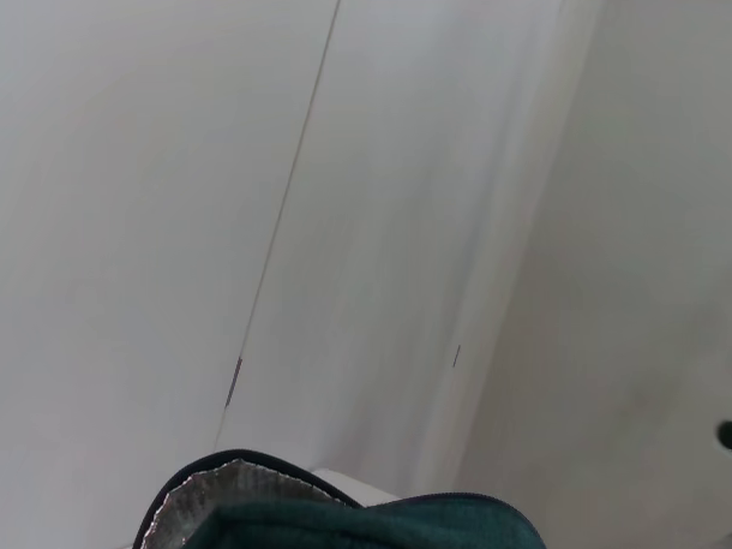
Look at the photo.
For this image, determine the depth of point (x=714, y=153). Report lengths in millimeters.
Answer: The camera is 1469 mm from point (x=714, y=153).
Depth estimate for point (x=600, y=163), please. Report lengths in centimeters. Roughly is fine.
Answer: Roughly 154 cm from the viewpoint.
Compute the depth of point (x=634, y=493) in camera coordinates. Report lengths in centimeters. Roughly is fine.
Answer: It's 148 cm away.
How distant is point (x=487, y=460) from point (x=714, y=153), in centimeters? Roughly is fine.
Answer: ~78 cm
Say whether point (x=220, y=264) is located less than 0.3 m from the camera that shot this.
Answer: Nope.
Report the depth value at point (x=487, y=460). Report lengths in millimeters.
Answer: Around 1586 mm.
